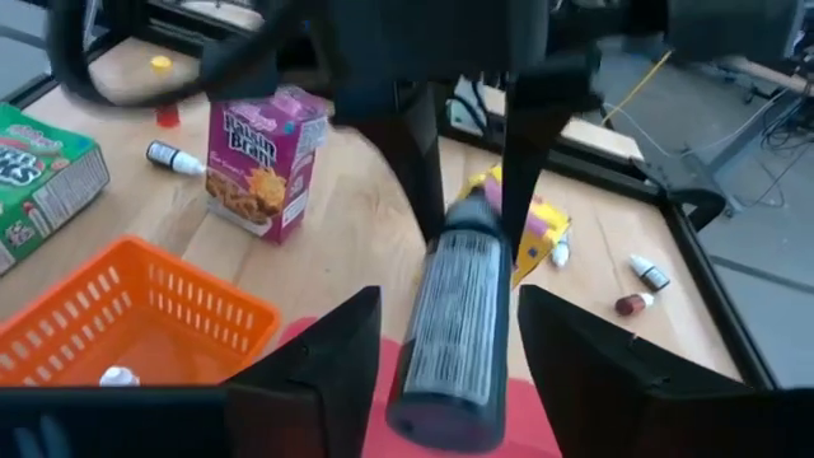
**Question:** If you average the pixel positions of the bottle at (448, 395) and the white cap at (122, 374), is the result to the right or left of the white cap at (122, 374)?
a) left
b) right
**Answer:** b

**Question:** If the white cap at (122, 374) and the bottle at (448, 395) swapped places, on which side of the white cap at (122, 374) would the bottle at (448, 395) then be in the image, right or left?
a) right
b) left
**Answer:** b

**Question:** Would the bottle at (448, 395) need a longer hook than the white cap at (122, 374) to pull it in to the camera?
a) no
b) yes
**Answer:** a

